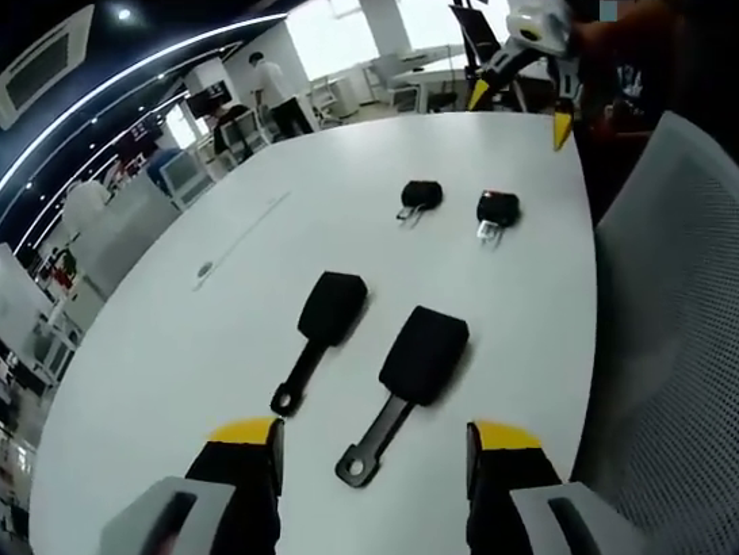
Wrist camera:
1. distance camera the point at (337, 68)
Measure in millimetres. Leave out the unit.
3752
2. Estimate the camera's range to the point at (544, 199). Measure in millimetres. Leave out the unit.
325
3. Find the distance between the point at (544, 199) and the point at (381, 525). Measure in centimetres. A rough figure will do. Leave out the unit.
40
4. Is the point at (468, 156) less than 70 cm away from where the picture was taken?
yes
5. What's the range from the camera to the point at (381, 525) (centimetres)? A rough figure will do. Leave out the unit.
15
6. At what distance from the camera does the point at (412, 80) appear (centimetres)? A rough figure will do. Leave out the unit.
176
